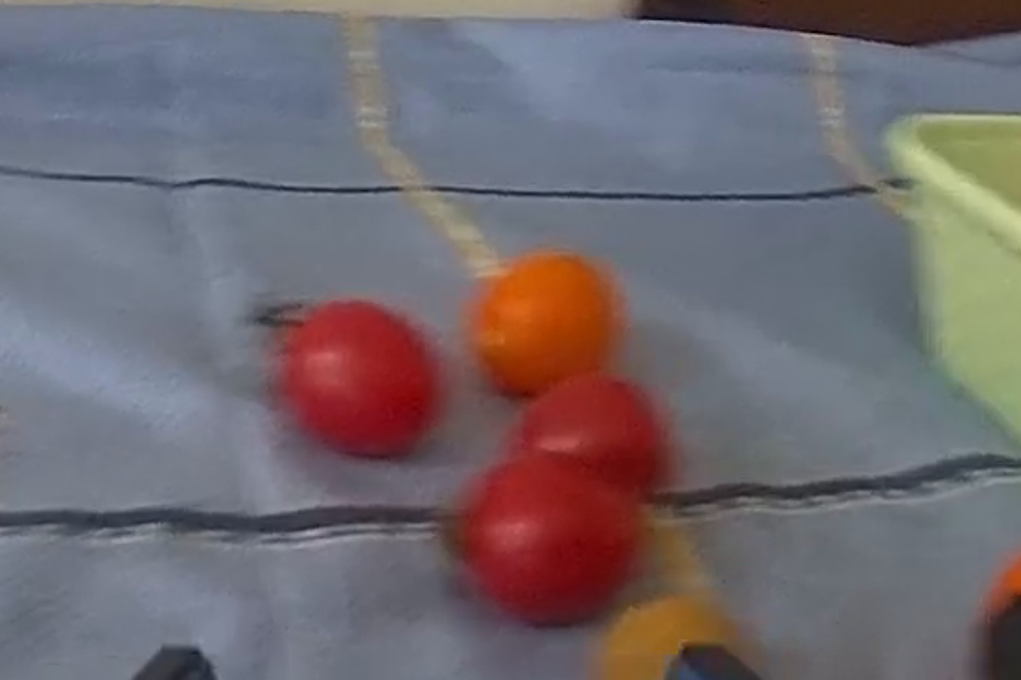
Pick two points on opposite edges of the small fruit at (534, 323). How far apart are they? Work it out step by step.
Physical size ≈ 3.2 cm
Endpoints: (472, 347), (615, 292)
Apparent size = √((615 − 472)² + (347 − 292)²) = 153 px
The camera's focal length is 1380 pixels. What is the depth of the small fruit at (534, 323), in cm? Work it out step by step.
Distance = focal length × physical size / apparent size = 1380 × 3.2 / 153 = 28.9 cm
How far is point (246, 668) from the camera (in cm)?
20.4
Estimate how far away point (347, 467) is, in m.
0.26
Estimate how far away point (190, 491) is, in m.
0.24
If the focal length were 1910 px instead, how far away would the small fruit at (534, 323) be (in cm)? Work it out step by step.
Distance = focal length × physical size / apparent size = 1910 × 3.2 / 153 = 39.9 cm
